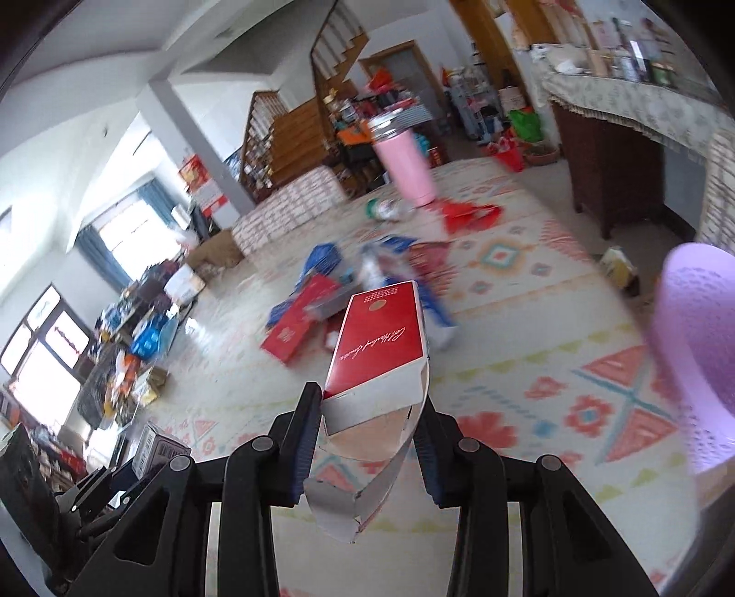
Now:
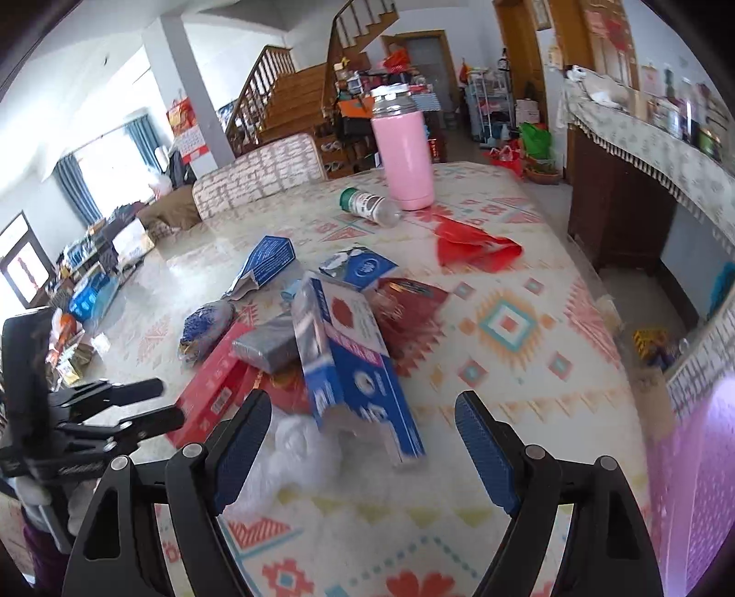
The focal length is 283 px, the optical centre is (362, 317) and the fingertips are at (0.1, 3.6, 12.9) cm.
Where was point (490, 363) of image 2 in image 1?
[492, 280]
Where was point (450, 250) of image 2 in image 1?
[454, 222]
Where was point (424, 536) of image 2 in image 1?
[471, 387]
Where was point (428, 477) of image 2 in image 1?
[464, 350]
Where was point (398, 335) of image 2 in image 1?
[426, 275]
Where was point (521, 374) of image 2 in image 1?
[514, 280]
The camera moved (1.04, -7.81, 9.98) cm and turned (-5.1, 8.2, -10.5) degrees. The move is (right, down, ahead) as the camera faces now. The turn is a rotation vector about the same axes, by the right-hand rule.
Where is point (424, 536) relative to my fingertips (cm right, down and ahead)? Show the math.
Match in image 1: (471, 387)
Lens distortion: too large to triangulate
Estimated depth ≈ 12.5 cm
Right of the camera ≈ 3.6 cm
Down from the camera ≈ 12.8 cm
From the fingertips = (right, down, depth) − fingertips = (3.6, 12.8, 12.5) − (0.1, 3.6, 12.9) = (3.5, 9.2, -0.4) cm
Between the fingers? no
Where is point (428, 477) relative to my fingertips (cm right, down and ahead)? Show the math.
Match in image 1: (464, 350)
Lens distortion: too large to triangulate
Estimated depth ≈ 15.1 cm
Right of the camera ≈ 4.1 cm
Down from the camera ≈ 9.9 cm
From the fingertips = (right, down, depth) − fingertips = (4.1, 9.9, 15.1) − (0.1, 3.6, 12.9) = (4.0, 6.3, 2.2) cm
Between the fingers? no
